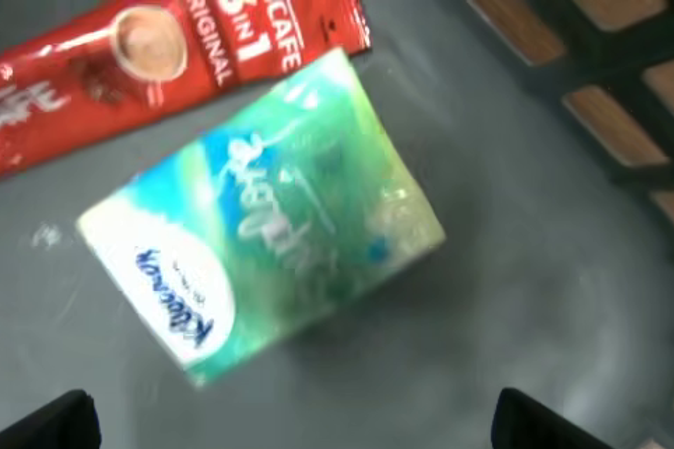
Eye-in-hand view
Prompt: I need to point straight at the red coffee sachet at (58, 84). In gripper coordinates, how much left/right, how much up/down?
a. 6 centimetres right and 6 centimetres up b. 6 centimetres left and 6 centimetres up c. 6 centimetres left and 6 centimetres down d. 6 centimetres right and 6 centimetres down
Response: b.

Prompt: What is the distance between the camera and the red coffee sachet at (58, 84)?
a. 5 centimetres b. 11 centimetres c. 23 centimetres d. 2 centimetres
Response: b.

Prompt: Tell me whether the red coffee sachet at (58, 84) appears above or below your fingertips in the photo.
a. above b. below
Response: a.

